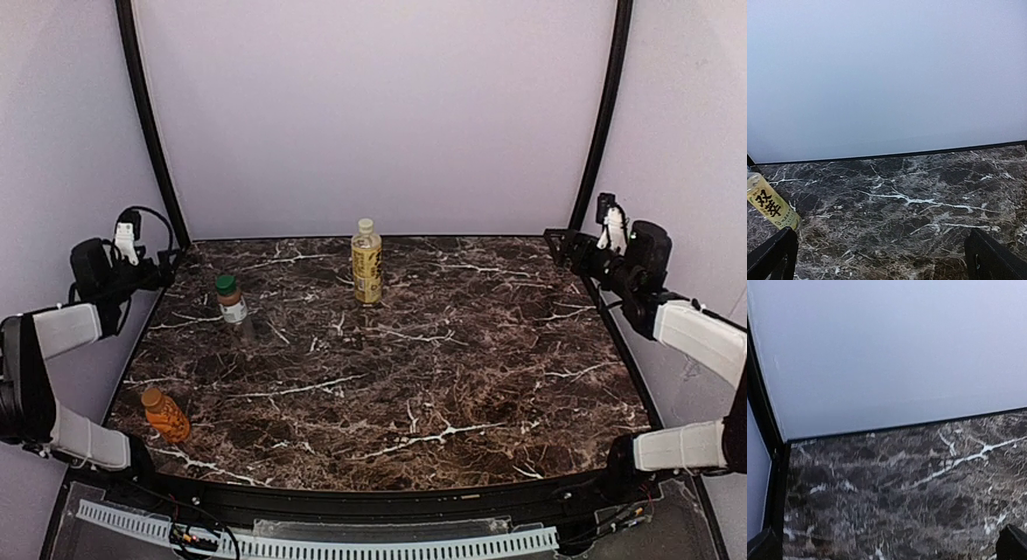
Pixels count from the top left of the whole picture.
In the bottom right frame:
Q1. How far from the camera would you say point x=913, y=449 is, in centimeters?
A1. about 45.2 centimeters

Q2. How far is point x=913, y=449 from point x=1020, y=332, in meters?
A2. about 0.314 meters

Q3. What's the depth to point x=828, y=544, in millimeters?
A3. about 311 millimeters

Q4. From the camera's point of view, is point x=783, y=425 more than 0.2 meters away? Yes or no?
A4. yes

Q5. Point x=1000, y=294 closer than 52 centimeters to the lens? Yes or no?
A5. yes

